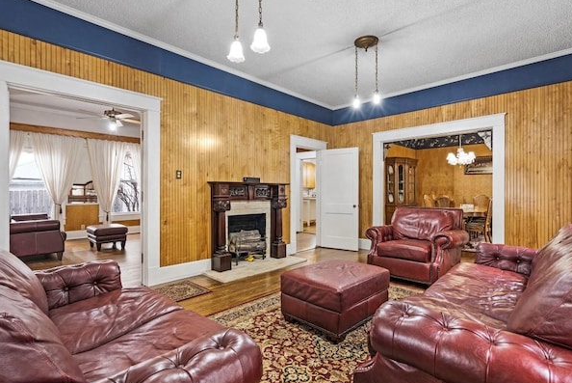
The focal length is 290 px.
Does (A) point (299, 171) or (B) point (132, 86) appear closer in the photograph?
(B) point (132, 86)

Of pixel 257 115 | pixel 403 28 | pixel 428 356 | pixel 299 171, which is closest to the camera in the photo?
pixel 428 356

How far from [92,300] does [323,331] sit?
161cm

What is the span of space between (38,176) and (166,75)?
557 centimetres

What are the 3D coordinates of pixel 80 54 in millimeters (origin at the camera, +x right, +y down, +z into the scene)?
(-2206, -1472, 3103)

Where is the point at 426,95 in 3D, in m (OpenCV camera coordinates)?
(2.50, -1.70, 5.01)

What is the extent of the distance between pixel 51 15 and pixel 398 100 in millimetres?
5128

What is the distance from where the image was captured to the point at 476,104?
4.47m

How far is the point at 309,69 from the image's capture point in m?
4.43

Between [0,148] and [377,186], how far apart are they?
5317 millimetres

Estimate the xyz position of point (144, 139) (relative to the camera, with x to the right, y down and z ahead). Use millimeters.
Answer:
(-1767, -655, 3628)

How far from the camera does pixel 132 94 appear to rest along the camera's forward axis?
11.3 feet

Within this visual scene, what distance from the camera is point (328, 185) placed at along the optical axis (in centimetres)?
600

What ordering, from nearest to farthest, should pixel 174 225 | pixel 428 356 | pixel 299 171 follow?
pixel 428 356 < pixel 174 225 < pixel 299 171

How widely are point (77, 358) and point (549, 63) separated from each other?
18.9ft

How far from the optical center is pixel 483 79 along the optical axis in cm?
439

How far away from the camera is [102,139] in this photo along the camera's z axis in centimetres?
759

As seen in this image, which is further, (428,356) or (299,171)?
(299,171)

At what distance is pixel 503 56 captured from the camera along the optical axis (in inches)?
153

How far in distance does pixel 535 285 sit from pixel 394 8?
9.22 feet

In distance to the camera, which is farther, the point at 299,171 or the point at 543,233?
the point at 299,171

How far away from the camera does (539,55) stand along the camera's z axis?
3.83m

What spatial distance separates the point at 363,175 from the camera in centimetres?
586
